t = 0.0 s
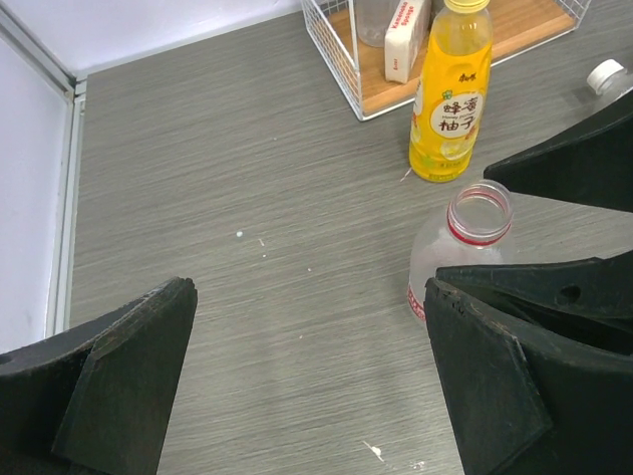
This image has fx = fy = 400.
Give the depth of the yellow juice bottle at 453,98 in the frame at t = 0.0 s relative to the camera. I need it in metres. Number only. 0.329
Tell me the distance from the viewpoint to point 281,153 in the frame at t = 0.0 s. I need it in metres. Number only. 0.499
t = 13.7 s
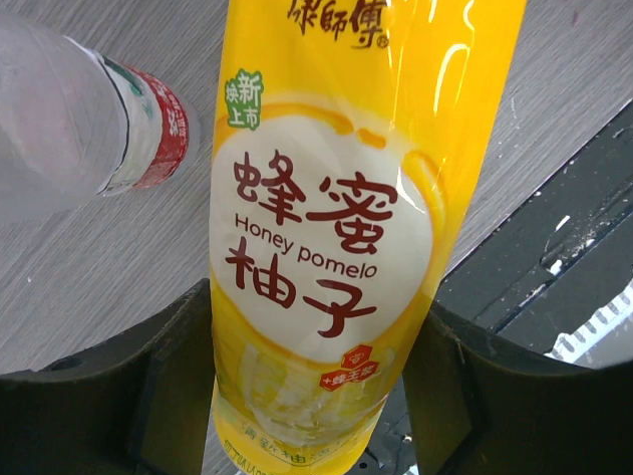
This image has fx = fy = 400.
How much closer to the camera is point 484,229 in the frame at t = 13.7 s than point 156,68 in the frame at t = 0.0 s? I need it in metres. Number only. 0.324
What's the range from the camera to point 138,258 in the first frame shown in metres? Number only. 0.474
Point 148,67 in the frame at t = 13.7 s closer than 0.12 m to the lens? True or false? false
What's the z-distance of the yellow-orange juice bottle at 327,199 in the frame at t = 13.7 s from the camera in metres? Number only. 0.074
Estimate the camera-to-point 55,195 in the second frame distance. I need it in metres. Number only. 0.119
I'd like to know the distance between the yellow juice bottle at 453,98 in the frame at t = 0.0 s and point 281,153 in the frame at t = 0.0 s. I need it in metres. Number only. 0.233
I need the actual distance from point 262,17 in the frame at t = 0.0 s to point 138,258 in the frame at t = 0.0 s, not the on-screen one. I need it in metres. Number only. 0.413
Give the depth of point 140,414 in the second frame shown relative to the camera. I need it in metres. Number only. 0.075
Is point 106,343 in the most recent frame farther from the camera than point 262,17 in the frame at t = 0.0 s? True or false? false
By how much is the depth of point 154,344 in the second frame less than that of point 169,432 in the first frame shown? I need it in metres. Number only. 0.302
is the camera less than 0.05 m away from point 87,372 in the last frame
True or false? false
